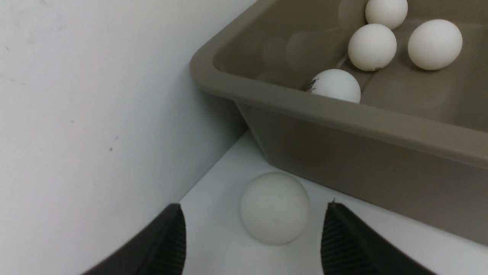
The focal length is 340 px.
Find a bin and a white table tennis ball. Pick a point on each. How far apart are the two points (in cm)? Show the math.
Bin: at (290, 36), depth ≈ 26.0 cm
White table tennis ball: at (334, 84), depth ≈ 26.2 cm
Offset across the image ≈ 4.9 cm
Depth offset = 26.2 - 26.0 = 0.2 cm
Straight-line distance = √(offset across the image² + depth offset²) = √(4.9² + 0.2²) = 4.9 cm
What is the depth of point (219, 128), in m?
0.264
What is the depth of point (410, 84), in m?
0.294
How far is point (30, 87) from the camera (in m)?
0.149
